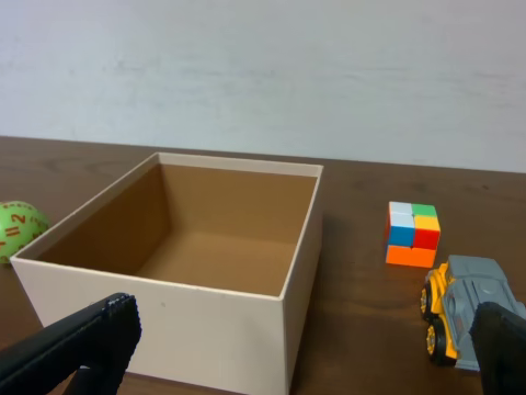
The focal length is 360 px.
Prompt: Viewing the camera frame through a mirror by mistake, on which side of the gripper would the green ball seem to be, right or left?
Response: Right.

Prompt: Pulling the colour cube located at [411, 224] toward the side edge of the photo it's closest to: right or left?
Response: Right.

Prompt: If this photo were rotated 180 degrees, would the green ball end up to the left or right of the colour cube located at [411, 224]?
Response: Right.

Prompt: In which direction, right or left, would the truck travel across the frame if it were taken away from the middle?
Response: Right.

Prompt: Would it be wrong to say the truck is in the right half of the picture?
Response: No.

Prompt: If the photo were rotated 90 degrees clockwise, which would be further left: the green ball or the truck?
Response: The truck.

